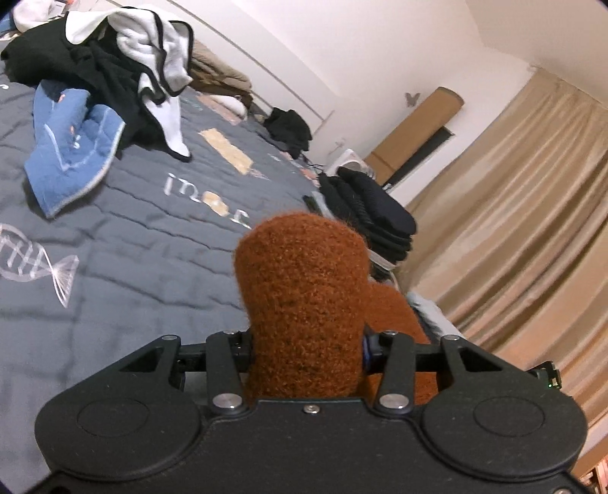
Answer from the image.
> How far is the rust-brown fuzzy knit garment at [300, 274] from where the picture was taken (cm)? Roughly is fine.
11
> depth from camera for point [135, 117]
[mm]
363
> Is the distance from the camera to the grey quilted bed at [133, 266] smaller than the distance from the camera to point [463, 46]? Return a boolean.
true
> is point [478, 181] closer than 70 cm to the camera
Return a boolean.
false
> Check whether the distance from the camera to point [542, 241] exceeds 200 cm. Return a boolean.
false
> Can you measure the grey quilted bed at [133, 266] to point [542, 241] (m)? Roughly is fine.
1.72
